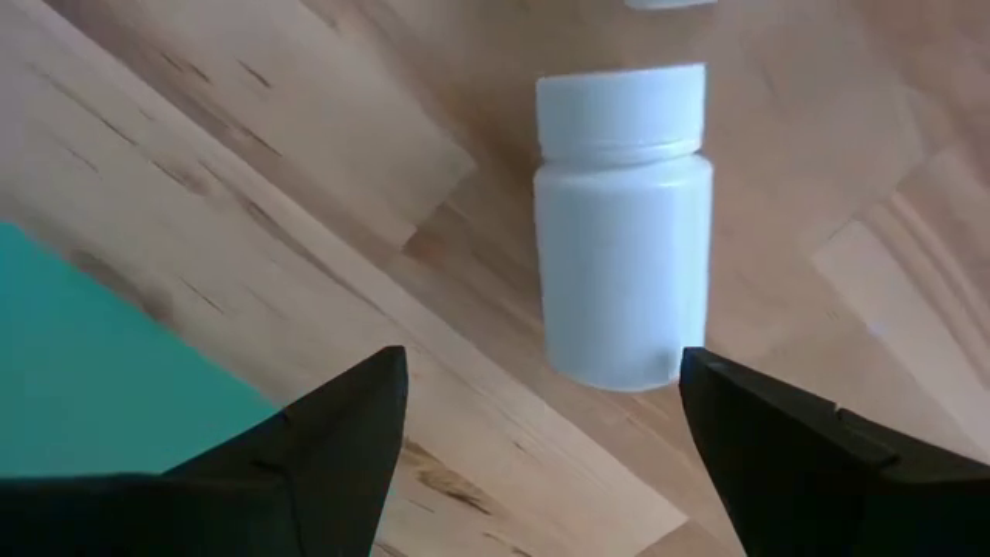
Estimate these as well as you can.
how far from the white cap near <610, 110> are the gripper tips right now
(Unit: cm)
approx. 5.3 cm

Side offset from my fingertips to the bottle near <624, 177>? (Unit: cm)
1.3 cm to the right

